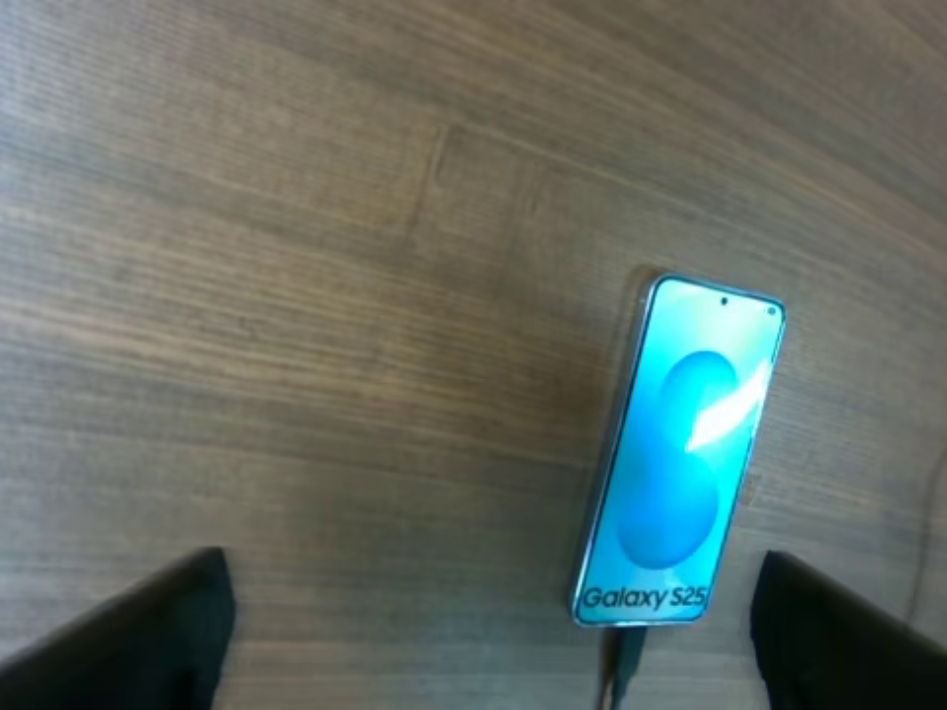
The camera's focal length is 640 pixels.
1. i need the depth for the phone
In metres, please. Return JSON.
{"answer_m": 0.255}
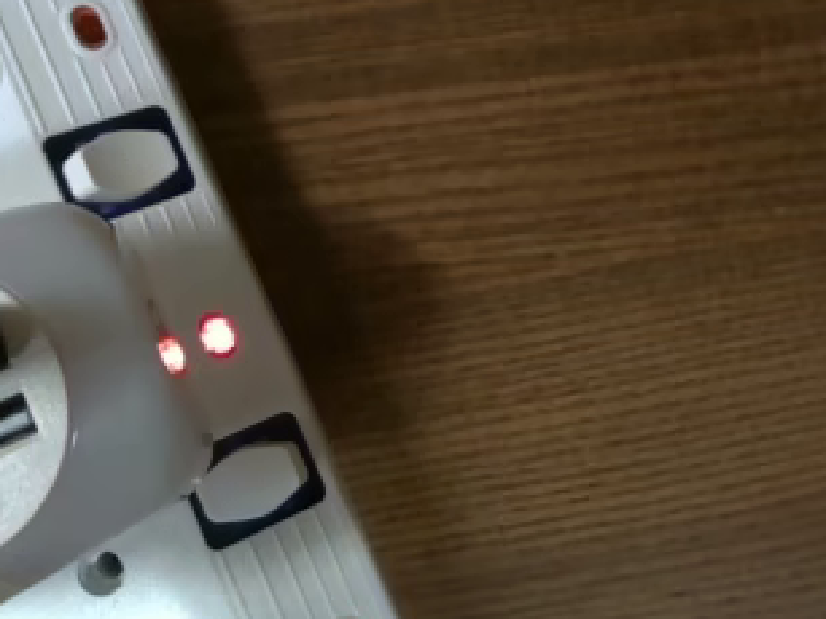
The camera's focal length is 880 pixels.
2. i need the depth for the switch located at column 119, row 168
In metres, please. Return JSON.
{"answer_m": 0.138}
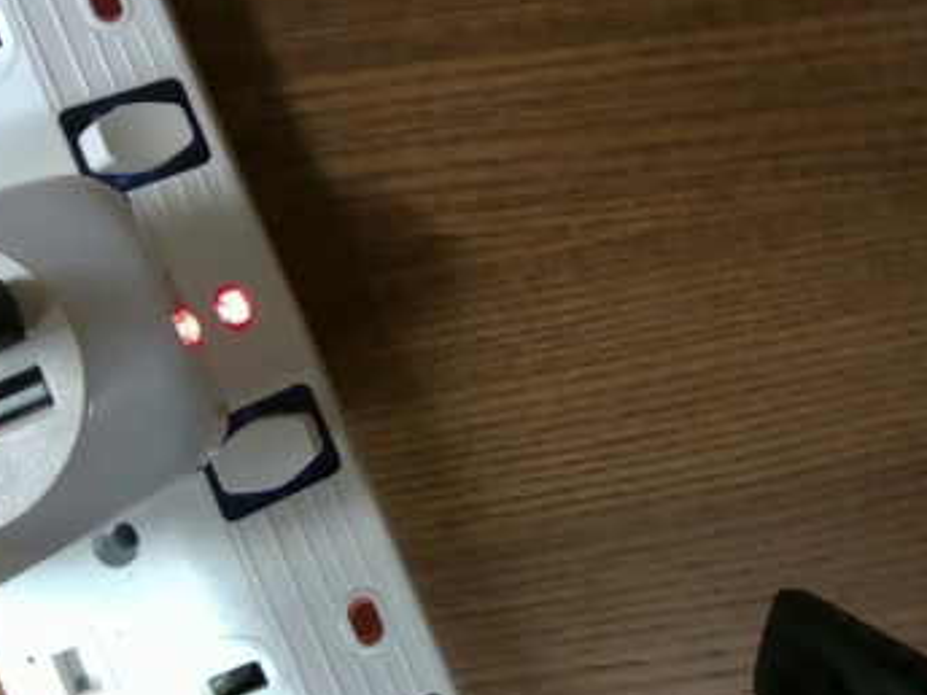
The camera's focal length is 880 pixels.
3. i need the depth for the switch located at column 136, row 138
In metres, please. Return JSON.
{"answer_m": 0.140}
